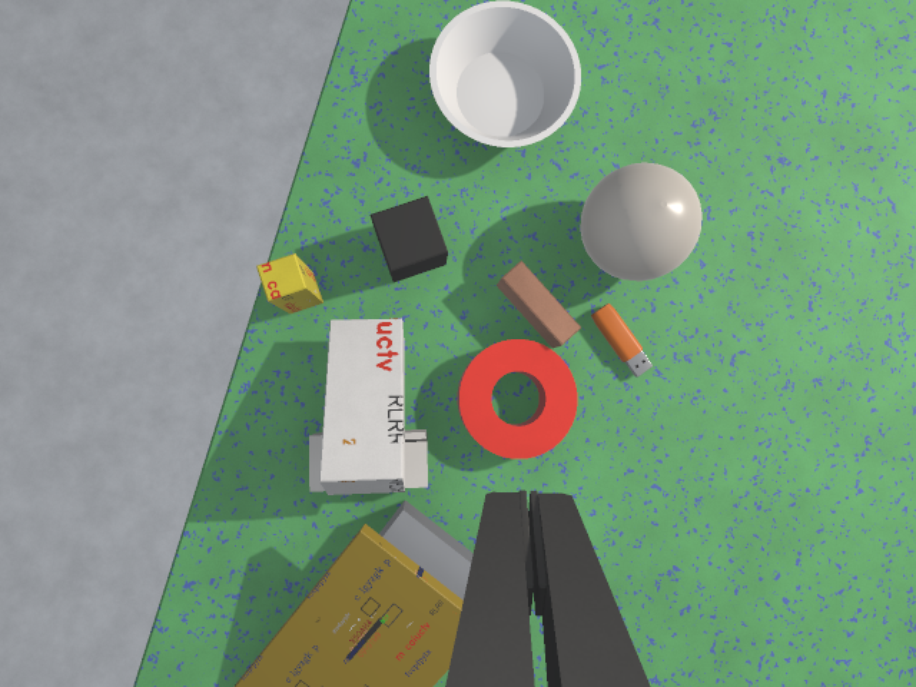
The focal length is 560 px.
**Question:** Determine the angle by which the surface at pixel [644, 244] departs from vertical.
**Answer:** approx. 51°

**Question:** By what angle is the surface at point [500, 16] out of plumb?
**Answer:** approx. 29°

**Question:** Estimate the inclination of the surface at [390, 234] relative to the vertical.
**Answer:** approx. 90°

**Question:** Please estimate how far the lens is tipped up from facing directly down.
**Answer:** approx. 6°

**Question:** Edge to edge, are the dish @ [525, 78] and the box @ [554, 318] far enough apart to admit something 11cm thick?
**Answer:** no

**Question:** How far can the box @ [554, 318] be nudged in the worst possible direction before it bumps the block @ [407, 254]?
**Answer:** approx. 3cm

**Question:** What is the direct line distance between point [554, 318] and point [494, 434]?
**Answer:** approx. 8cm

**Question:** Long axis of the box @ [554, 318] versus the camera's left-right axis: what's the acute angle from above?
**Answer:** approx. 48°

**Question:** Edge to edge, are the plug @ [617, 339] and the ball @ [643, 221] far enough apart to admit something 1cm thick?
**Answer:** yes

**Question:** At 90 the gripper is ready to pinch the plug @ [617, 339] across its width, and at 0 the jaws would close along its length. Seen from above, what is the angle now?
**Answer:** approx. 54°

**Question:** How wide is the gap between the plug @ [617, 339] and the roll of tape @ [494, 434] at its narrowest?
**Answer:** approx. 3cm

